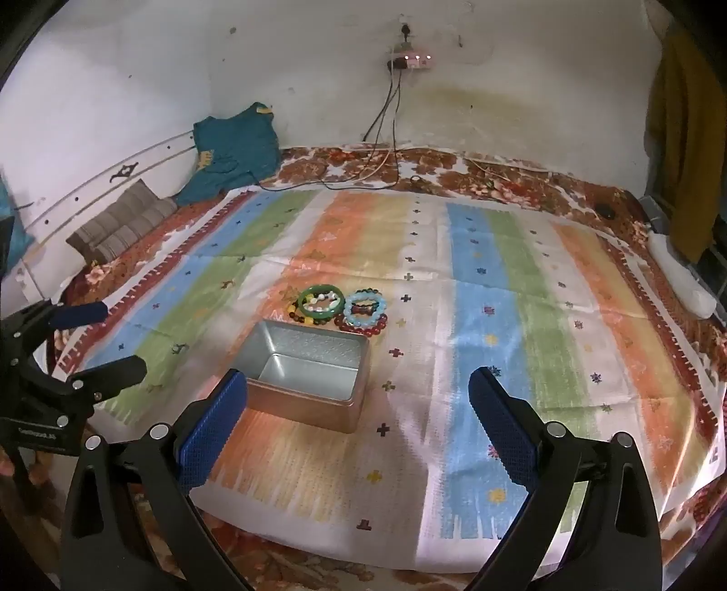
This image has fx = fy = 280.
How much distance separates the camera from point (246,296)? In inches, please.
18.0 inches
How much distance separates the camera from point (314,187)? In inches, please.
33.2 inches
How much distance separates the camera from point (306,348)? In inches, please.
13.7 inches
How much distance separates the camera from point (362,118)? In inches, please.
38.7 inches
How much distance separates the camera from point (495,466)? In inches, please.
9.4 inches
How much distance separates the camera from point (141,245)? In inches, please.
24.7 inches
